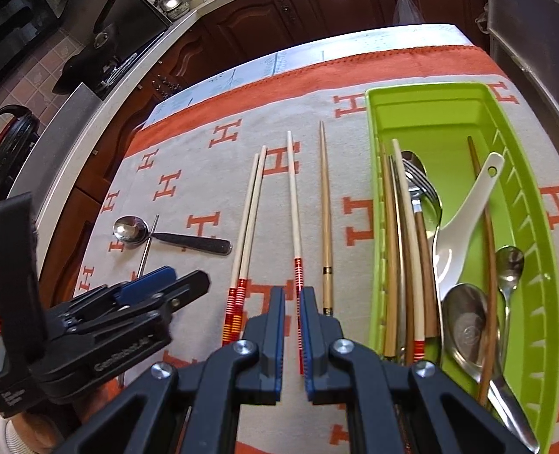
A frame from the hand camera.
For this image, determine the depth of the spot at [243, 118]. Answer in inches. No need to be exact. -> 13 inches
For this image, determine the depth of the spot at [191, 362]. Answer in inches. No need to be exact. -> 8 inches
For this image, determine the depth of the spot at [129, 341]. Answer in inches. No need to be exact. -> 4 inches
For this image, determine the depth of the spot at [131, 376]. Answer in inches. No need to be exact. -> 9 inches
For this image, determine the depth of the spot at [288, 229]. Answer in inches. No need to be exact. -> 9 inches
